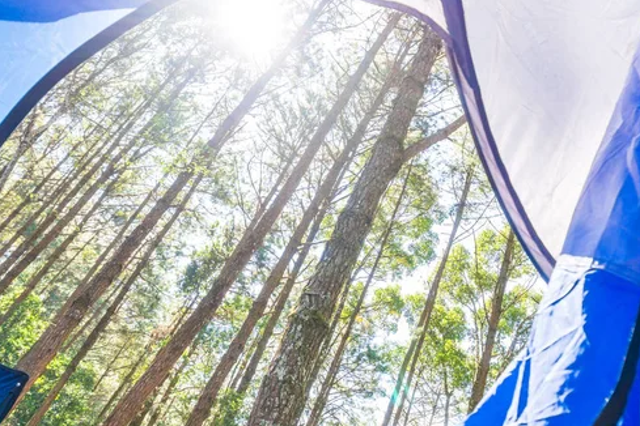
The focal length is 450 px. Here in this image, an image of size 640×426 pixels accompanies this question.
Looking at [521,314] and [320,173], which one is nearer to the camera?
[320,173]

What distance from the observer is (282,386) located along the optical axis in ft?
8.21

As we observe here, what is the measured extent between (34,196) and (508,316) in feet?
40.3

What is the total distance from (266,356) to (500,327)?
24.3 ft

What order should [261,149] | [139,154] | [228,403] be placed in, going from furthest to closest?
1. [139,154]
2. [261,149]
3. [228,403]

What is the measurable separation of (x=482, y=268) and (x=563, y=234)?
393 inches

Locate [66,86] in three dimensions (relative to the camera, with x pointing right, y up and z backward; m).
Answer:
(-4.51, 2.25, -8.04)

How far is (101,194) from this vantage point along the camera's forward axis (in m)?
14.1

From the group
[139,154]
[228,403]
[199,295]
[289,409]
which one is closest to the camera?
[289,409]

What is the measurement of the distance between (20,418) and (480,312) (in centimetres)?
2011

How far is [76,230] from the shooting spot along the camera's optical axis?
11121 mm

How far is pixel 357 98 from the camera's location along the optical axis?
8267 millimetres

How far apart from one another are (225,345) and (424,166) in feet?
26.1

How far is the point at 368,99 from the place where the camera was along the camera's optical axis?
8.15 metres

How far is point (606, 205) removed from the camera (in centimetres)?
93

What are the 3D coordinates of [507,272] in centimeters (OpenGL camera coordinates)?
(335, -106, -803)

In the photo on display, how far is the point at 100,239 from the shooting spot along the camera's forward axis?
1787 centimetres

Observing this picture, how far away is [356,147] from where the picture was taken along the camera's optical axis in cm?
806

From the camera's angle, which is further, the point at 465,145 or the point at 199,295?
the point at 199,295

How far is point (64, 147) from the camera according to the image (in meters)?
13.5

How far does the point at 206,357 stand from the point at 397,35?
10984 mm

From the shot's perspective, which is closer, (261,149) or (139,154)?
(261,149)

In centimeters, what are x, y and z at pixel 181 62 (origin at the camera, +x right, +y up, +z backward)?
(-324, 355, -1052)
